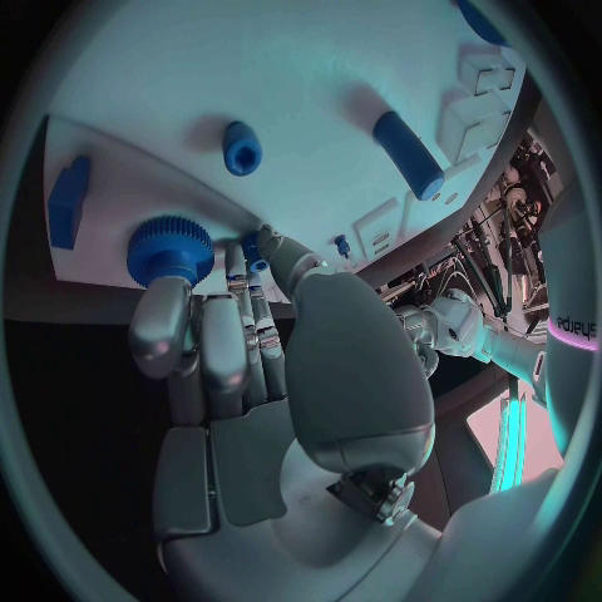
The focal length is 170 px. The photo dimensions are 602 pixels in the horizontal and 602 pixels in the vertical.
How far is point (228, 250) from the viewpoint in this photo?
11.6cm

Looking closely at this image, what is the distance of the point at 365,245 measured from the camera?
20.0 centimetres

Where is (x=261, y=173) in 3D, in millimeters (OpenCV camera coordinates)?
(-17, -49, 72)

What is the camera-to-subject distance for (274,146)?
61 mm

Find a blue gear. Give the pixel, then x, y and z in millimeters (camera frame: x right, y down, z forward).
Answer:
(169, 250), at (-75, -24, 83)

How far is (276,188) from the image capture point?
8.4 cm

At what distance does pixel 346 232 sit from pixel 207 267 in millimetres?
140

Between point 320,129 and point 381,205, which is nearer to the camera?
point 320,129

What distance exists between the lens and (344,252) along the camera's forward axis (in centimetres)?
17.6

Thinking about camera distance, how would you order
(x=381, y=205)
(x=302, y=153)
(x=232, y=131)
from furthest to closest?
(x=381, y=205) → (x=302, y=153) → (x=232, y=131)

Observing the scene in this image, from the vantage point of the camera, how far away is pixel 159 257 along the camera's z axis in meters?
0.080

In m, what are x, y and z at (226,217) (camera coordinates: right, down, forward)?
(-0.045, -0.042, 0.098)

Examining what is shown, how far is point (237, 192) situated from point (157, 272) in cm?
6.1

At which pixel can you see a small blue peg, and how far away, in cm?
(240, 149), 4.4 cm

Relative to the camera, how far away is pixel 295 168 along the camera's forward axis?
7.6cm

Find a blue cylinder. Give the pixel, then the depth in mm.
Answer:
(408, 154), 54 mm

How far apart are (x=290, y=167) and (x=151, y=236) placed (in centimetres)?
8.1

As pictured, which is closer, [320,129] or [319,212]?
[320,129]

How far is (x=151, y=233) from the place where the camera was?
71 millimetres

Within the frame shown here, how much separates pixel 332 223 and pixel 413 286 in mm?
1653
